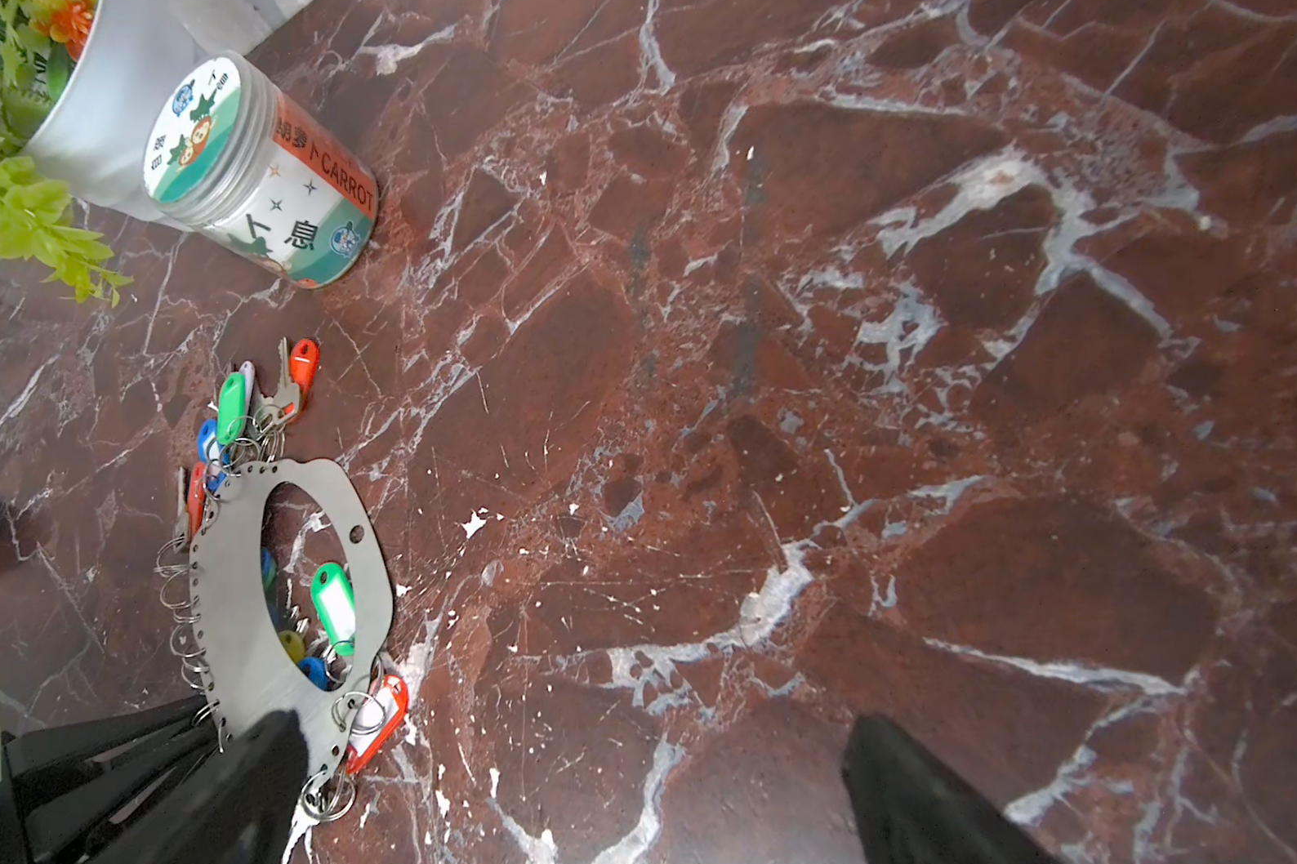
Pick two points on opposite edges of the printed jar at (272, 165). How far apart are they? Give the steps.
Real size ≈ 7.8 cm
Endpoints: (212, 237), (313, 118)
Size in pixels = √((313 − 212)² + (237 − 118)²) = 156 px
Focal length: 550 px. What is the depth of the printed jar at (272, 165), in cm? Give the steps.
Depth = focal length × real size ÷ size in pixels = 550 × 7.8 ÷ 156 = 27.5 cm
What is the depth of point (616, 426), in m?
0.236
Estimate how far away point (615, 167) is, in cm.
26.4
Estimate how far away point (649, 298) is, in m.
0.242
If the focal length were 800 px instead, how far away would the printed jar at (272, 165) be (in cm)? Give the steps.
Depth = focal length × real size ÷ size in pixels = 800 × 7.8 ÷ 156 = 40.0 cm
